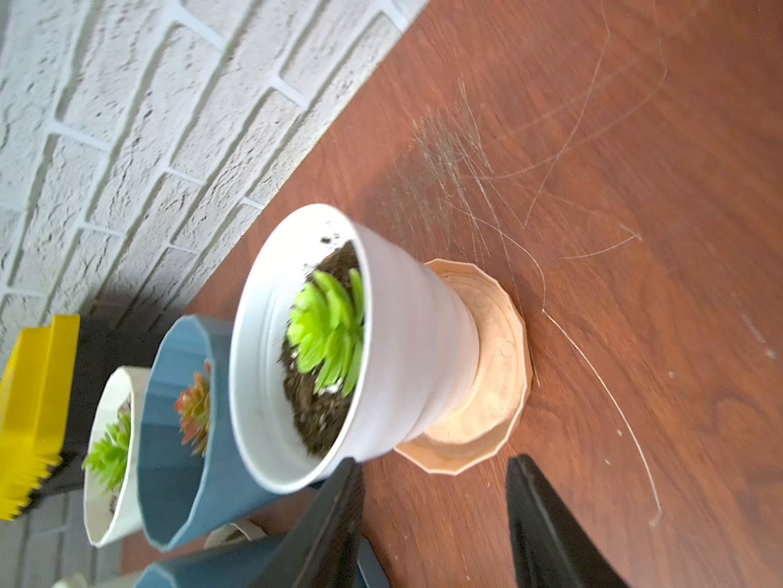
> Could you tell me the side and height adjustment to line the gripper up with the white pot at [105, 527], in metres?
left 0.320 metres, down 0.246 metres
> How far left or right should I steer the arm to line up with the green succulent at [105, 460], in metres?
left 0.308 metres
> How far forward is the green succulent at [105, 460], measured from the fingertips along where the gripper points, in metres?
0.141 metres
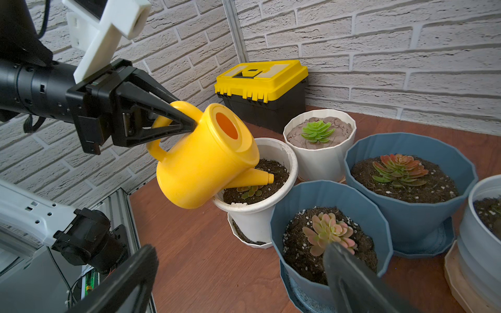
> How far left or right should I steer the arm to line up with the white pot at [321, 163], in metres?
right 0.154 metres
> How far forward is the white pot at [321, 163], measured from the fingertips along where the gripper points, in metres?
0.241 metres
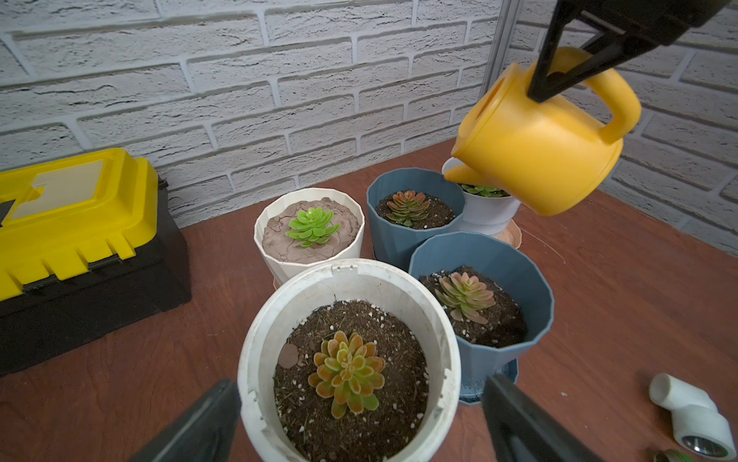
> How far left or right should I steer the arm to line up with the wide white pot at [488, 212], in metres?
right 0.182 metres
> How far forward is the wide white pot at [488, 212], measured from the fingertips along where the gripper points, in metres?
0.289 metres
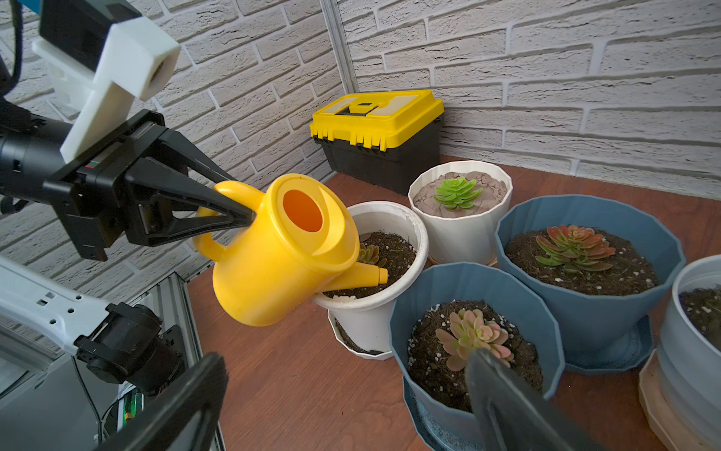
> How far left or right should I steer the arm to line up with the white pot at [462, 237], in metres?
right 0.153 metres
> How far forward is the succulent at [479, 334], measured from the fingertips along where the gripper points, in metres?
0.104 metres
